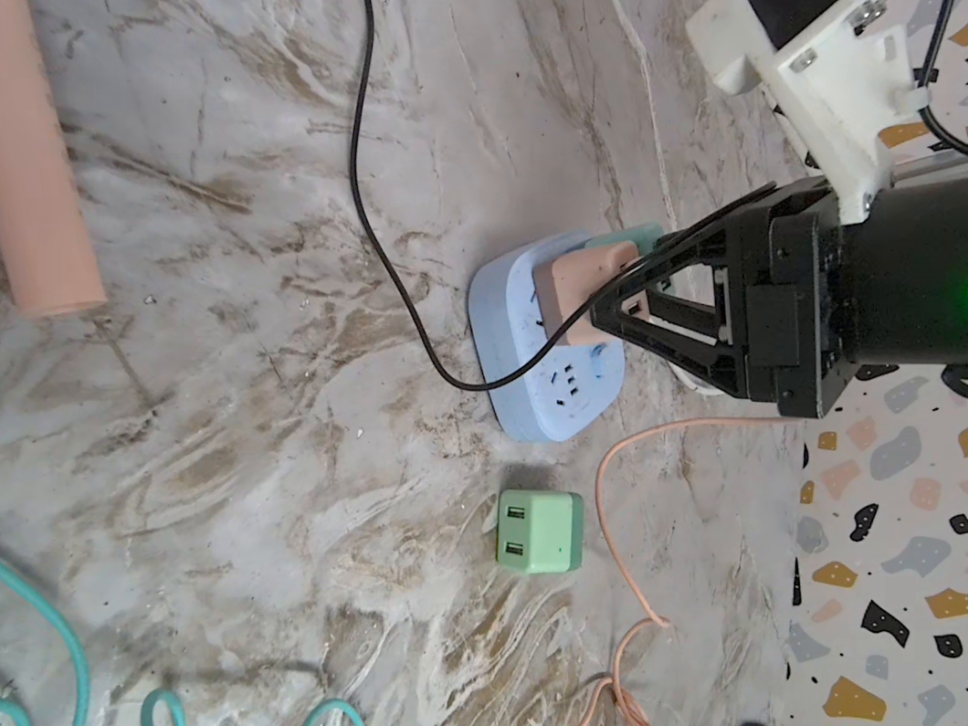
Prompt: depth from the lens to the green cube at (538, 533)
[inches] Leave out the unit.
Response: 12.7

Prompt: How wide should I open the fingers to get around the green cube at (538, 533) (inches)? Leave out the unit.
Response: 2.0

